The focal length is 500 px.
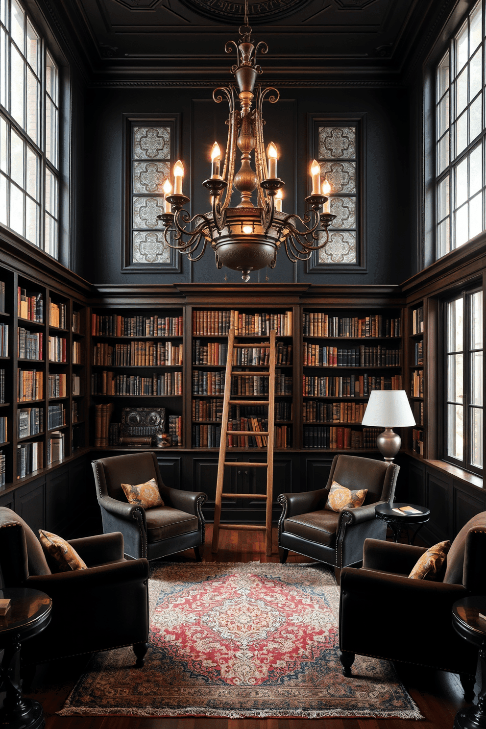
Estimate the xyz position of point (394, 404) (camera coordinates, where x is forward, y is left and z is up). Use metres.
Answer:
(4.04, -1.21, -0.32)

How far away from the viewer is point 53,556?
261 cm

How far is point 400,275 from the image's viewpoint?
554 cm

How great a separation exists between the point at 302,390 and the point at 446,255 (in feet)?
6.56

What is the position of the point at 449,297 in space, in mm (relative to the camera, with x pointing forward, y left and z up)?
(4594, -1893, 612)

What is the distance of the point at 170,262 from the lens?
5586 millimetres

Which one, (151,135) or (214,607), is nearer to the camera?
(214,607)

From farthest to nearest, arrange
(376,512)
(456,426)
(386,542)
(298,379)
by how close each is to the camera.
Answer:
(298,379) → (456,426) → (376,512) → (386,542)

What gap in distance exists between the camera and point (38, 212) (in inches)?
180

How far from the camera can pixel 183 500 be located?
433cm

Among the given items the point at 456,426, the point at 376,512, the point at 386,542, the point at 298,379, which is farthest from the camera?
the point at 298,379

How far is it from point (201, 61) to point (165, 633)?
5423 mm

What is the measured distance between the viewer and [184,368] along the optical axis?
5.35m

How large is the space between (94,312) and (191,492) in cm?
238

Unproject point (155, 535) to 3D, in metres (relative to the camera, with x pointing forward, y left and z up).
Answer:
(3.84, 0.67, -1.31)

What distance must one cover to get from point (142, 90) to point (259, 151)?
3643 mm

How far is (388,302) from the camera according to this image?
17.7 ft

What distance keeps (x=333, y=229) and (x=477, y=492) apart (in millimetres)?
3213

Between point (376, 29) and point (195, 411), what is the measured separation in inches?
167

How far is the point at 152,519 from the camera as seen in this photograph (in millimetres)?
3980

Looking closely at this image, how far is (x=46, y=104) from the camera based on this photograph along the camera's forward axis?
4.79 meters

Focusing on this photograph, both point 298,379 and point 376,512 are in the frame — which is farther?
point 298,379

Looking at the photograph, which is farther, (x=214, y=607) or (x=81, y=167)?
(x=81, y=167)
